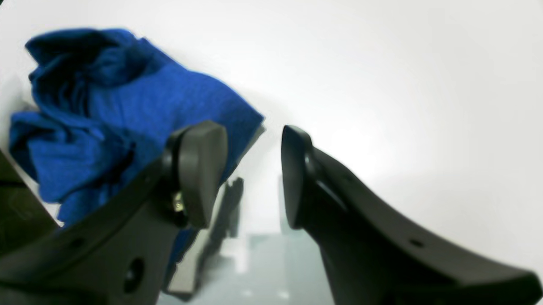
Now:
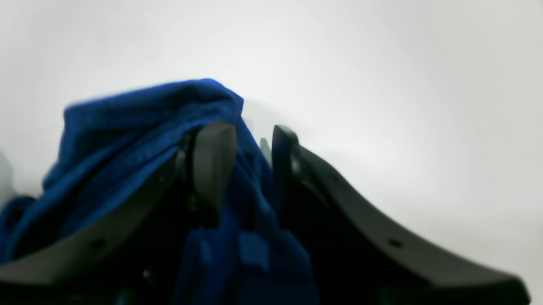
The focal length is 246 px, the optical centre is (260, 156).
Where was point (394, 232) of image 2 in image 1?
on the gripper
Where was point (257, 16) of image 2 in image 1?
out of view
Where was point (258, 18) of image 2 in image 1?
out of view
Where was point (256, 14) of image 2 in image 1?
out of view
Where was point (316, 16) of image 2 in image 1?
out of view
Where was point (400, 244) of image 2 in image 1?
on the gripper
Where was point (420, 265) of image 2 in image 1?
on the gripper
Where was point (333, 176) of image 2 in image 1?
on the gripper
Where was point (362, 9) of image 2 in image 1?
out of view
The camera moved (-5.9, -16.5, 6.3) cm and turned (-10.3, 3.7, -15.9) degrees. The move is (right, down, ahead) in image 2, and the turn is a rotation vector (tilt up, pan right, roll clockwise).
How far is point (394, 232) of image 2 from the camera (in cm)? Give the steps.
In image 1: it moves with the camera, so can't triangulate
Depth ≈ 5.7 cm
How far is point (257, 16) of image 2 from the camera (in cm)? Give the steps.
In image 1: out of view, so can't triangulate
Depth ≈ 14.9 cm
